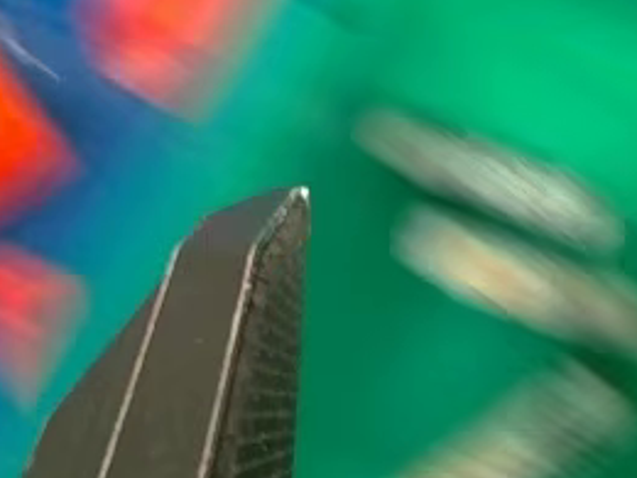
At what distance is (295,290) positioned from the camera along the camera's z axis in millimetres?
89

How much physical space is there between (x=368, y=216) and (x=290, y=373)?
125 millimetres

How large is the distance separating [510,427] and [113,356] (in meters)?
0.142

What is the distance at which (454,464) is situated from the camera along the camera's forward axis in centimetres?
19.6

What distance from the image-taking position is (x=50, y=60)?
21.5 cm

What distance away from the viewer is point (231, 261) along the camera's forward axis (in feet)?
0.251

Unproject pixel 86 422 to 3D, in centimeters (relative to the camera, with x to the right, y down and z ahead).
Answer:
(-1.5, 1.2, 6.6)

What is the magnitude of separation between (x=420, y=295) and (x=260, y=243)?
0.129 m

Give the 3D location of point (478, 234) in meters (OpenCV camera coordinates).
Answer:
(0.034, -0.001, 0.208)

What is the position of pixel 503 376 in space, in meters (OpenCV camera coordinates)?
(0.038, 0.028, 0.201)

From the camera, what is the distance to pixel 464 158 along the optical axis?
21.0 centimetres

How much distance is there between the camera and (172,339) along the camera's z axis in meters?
0.070

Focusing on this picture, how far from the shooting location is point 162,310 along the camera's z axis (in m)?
0.073

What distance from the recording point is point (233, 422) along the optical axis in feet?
0.215

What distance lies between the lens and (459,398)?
200mm
